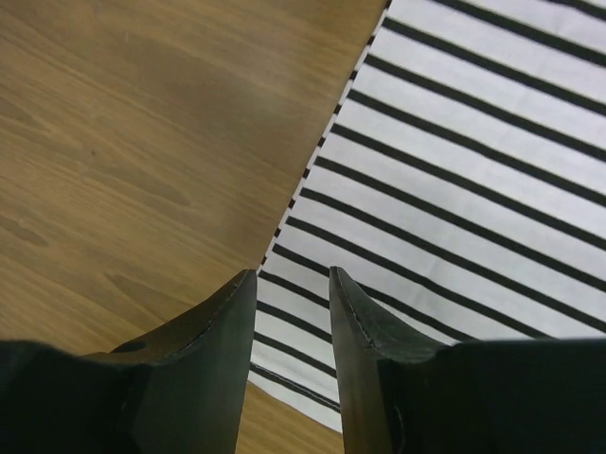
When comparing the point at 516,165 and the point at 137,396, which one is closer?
the point at 137,396

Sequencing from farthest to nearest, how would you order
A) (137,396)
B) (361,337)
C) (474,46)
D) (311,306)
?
(311,306)
(474,46)
(361,337)
(137,396)

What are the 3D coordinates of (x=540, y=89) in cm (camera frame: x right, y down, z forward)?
(11.4, -6.8, 17.9)

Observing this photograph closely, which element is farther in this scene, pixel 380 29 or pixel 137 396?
pixel 380 29

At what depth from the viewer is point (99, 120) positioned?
0.769 feet

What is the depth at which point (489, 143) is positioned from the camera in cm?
18.8

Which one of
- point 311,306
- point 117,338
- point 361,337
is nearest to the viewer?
point 361,337

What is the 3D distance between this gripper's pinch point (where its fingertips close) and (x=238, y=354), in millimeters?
48

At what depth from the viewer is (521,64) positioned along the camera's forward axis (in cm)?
18.0

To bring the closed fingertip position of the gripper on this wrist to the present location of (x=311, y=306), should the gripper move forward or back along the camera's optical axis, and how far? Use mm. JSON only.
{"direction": "forward", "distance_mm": 74}

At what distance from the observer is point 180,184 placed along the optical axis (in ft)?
0.752

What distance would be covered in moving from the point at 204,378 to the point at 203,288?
0.561 ft

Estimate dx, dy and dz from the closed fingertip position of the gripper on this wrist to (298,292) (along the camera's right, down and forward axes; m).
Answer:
(0.002, 0.018, 0.074)

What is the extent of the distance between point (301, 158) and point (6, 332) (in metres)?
0.262

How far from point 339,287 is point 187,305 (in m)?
0.153

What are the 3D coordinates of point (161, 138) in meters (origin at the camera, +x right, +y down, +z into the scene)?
(-0.087, -0.056, 0.227)

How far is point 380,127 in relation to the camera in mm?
198

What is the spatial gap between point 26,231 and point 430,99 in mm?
277

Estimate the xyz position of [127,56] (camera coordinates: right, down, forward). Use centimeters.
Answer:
(-10.7, -10.5, 22.4)

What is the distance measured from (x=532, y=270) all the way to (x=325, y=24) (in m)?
0.169

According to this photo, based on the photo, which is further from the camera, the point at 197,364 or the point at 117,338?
the point at 117,338

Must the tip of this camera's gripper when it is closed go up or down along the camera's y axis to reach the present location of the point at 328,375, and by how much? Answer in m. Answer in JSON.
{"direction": "down", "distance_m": 0.070}

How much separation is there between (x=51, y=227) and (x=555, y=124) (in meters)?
0.310

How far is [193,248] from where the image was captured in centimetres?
23.4

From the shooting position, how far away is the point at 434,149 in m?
0.194

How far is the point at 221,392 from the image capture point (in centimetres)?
8.5

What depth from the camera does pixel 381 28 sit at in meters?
0.191
